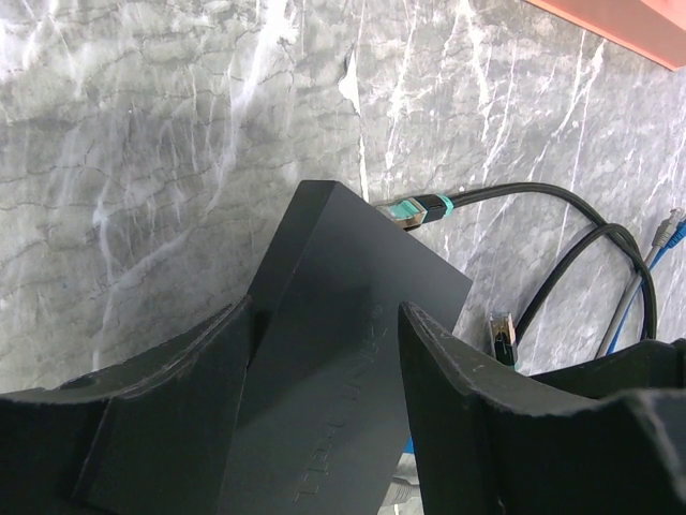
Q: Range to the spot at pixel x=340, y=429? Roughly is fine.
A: 7 in
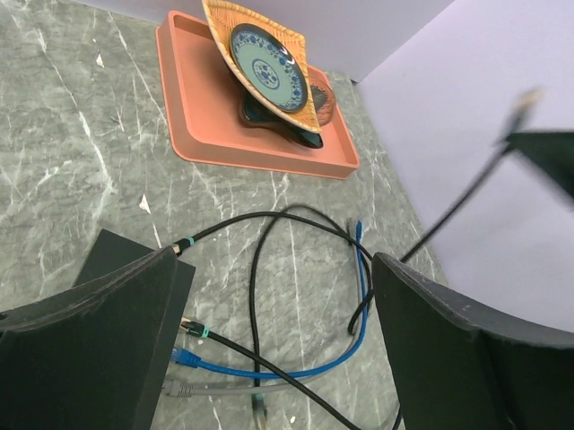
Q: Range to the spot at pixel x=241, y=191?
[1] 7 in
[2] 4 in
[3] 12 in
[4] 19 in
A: [4]
